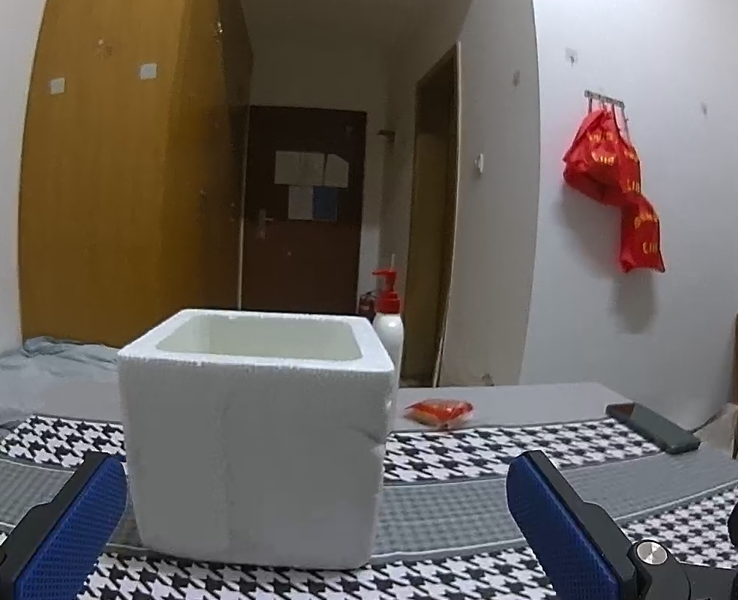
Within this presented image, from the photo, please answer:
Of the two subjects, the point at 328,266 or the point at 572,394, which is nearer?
the point at 572,394

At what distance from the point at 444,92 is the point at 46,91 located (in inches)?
83.13

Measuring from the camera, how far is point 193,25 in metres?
1.491

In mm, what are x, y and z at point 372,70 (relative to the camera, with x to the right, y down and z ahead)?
(80, -2106, 3886)

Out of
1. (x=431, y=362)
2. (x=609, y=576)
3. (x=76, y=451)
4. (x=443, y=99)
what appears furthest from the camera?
(x=431, y=362)

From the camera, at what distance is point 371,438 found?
287mm

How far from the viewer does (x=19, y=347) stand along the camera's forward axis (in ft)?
4.388

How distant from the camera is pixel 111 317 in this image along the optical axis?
4.719ft

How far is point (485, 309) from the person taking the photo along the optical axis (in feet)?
6.414

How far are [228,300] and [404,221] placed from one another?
1.412 m

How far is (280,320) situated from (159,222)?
1201 millimetres

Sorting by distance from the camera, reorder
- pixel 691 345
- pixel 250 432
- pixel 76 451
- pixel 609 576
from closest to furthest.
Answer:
pixel 609 576 < pixel 250 432 < pixel 76 451 < pixel 691 345

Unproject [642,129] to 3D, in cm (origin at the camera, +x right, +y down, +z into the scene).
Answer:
(113.4, -69.5, 155.5)

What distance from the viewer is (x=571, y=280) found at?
62.37 inches

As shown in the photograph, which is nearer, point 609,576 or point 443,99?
point 609,576

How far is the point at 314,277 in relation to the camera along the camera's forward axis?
4.100 m

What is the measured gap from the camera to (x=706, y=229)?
1690 mm

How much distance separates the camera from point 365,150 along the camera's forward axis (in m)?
4.001

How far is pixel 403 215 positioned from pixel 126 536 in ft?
10.291

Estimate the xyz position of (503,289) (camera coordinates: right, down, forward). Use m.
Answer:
(0.536, -0.045, 1.779)

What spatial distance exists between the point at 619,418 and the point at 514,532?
1.193 ft

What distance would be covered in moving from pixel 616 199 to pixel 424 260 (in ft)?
5.497

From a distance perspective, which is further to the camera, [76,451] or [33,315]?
[33,315]
